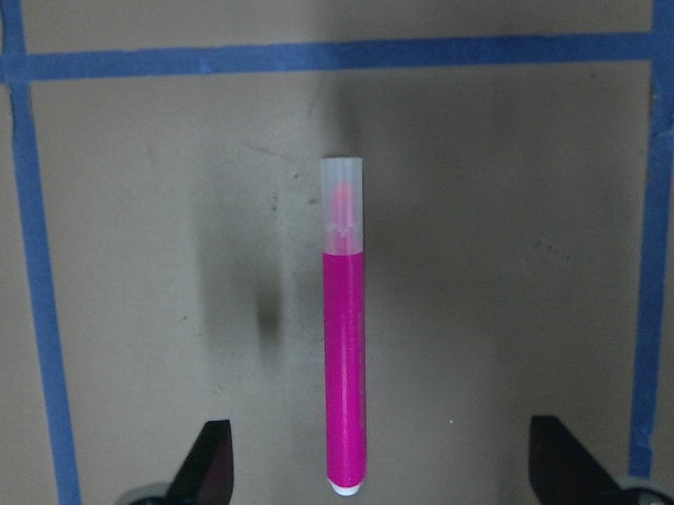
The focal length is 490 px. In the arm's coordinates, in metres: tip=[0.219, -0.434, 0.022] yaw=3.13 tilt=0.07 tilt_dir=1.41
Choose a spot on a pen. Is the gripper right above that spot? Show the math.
Pen: pixel (340, 173)
Where the gripper would land: (372, 385)
Error right in the image ~ -0.011 m
Error up in the image ~ 0.083 m
Image right, in the arm's axes = (cos(yaw), sin(yaw)) = (cos(3.13), sin(3.13)) = (-1.000, 0.012)
Image up, in the arm's axes = (-sin(yaw), cos(yaw)) = (-0.012, -1.000)
Move = error right * image right + error up * image up = -0.011 * (-1.000, 0.012) + 0.083 * (-0.012, -1.000) = (0.010, -0.083) m
Target = tip + move = (0.219, -0.434) + (0.010, -0.083) = (0.229, -0.517) m
Length of the move = sqrt(0.010**2 + (-0.083)**2) = 0.084 m
Lined up (within 0.02 m)? 0.084 >= 0.02, so no
